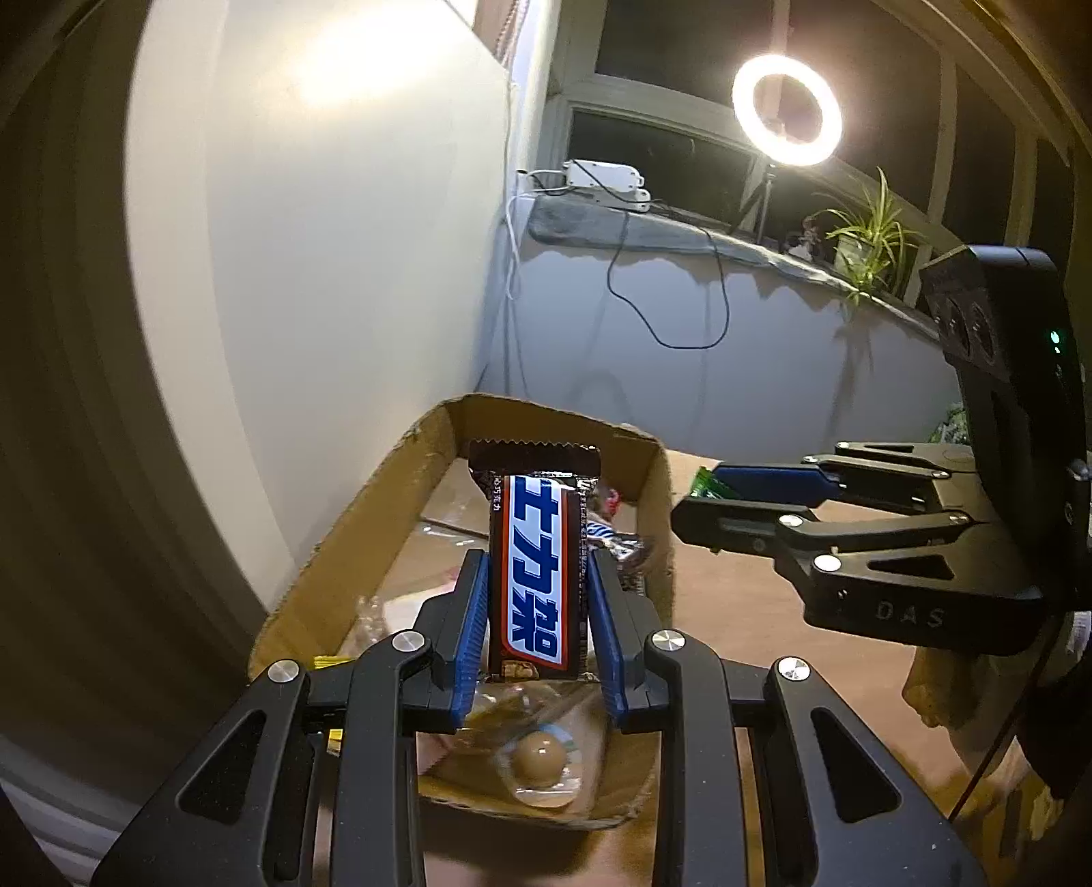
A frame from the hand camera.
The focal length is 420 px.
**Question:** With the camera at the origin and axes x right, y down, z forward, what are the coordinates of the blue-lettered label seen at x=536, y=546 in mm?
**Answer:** (0, 26, 112)

